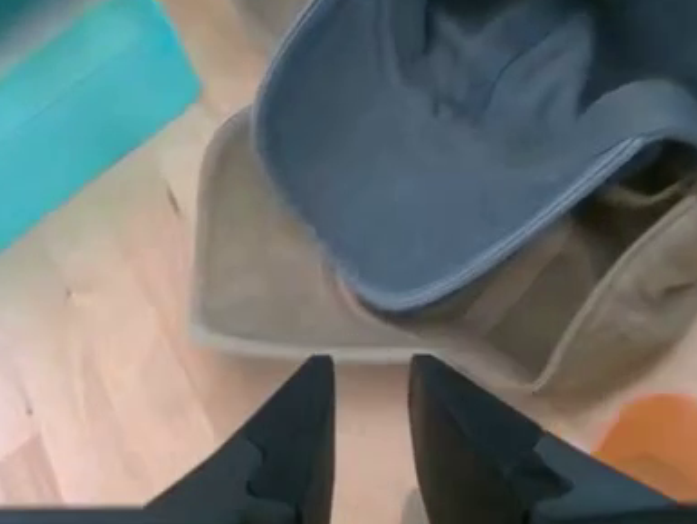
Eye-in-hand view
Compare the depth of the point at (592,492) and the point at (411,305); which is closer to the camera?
the point at (592,492)
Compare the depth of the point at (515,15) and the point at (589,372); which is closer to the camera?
the point at (589,372)
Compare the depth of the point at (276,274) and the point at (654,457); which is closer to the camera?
the point at (654,457)
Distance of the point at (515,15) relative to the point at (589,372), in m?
0.175m
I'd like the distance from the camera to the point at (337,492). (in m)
0.277m
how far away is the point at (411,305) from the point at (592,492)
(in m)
0.205m
